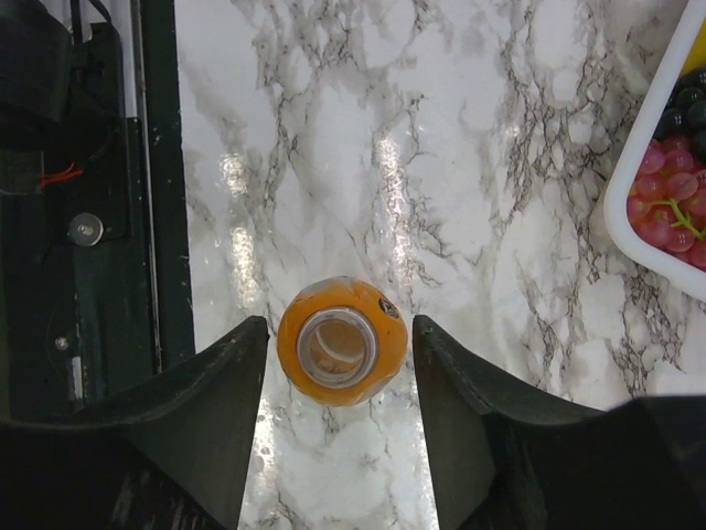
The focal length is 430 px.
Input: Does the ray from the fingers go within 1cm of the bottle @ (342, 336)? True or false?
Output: False.
